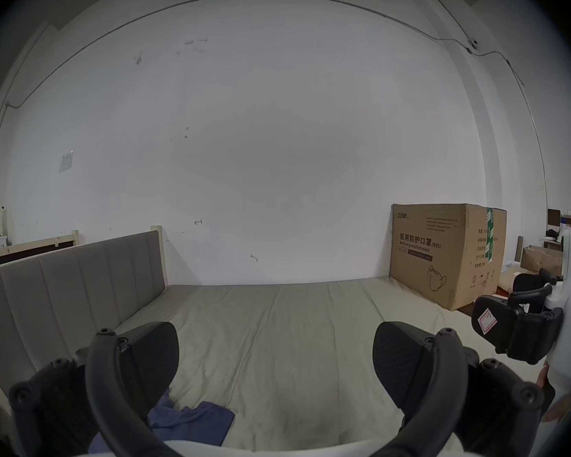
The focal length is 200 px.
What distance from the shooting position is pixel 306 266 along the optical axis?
3.867 feet

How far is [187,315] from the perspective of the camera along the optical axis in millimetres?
727

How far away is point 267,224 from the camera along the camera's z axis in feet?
3.729

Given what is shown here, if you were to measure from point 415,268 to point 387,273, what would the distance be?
0.957 ft

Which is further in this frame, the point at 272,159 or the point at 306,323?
the point at 272,159

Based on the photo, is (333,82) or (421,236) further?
(333,82)

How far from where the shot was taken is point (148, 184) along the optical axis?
1040 mm

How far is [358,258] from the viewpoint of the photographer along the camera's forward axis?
1.210 metres

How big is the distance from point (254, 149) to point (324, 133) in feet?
1.456

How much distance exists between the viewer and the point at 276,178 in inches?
44.02

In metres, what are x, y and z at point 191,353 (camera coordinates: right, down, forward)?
(-0.291, 0.393, 0.485)

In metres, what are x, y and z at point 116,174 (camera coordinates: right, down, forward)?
(-1.180, -0.400, 1.001)

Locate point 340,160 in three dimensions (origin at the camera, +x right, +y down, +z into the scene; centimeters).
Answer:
(34.6, -42.4, 114.0)

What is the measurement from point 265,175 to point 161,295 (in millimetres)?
915

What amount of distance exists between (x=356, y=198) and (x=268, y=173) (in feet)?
1.829

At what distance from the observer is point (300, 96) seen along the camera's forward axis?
108.1 centimetres

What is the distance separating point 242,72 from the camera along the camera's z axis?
3.381ft

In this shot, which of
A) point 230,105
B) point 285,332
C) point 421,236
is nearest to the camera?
point 285,332

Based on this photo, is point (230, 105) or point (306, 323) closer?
point (306, 323)

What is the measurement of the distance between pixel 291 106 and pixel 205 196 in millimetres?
771

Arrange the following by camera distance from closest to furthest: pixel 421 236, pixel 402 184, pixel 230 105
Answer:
1. pixel 421 236
2. pixel 230 105
3. pixel 402 184

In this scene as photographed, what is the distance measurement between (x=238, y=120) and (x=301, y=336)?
1.188 meters

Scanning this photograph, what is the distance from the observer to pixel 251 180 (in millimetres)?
1106
